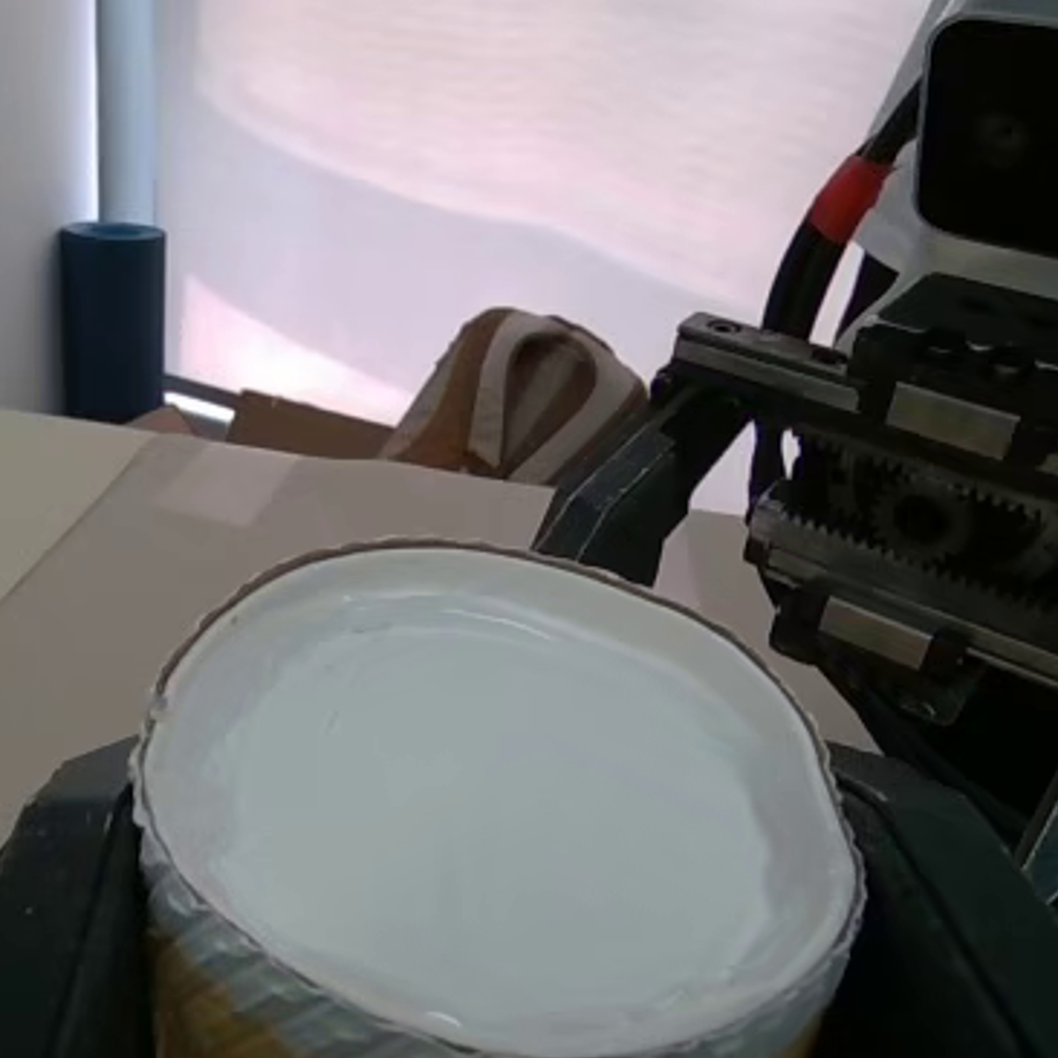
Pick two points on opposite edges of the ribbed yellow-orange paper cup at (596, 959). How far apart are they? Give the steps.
Physical size ≈ 4.2 cm
Edge pixels: (157, 959), (842, 959)
Size in pixels = 842 - 157 = 685 px
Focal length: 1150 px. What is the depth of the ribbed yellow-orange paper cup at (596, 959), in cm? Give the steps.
Depth = focal length * physical size / size in pixels = 1150 * 4.2 / 685 = 7.1 cm
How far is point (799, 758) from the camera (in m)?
0.084
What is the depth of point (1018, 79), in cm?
15.4
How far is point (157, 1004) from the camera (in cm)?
7.5
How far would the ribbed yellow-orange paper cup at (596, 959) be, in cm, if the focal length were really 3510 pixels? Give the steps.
Depth = focal length * physical size / size in pixels = 3510 * 4.2 / 685 = 21.5 cm
